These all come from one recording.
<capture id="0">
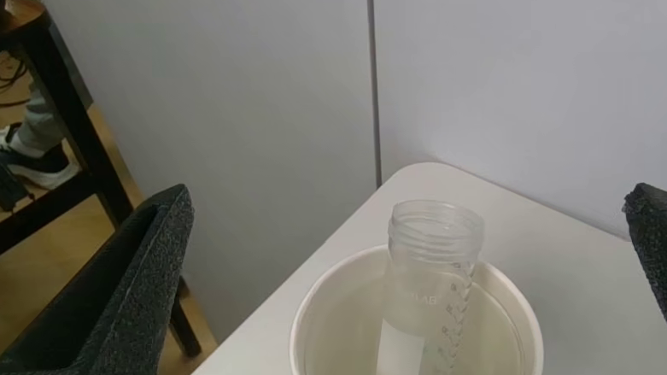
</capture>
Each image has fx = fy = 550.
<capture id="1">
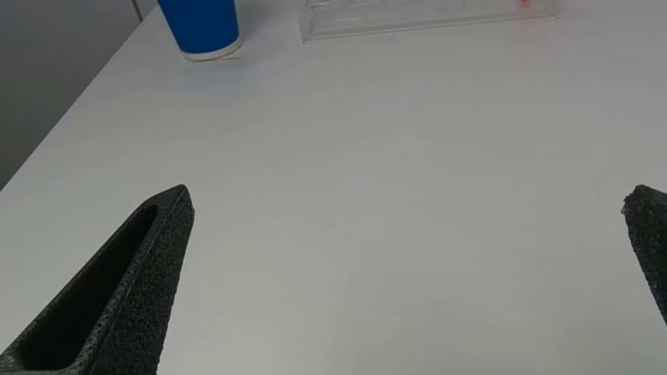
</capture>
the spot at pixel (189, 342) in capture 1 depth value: 27.0 centimeters
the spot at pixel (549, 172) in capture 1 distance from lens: 33.0 centimeters
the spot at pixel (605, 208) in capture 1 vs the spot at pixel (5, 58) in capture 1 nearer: the spot at pixel (605, 208) in capture 1
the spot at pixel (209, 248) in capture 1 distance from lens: 32.3 centimeters
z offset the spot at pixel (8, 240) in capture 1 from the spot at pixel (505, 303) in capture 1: 10.3 centimeters
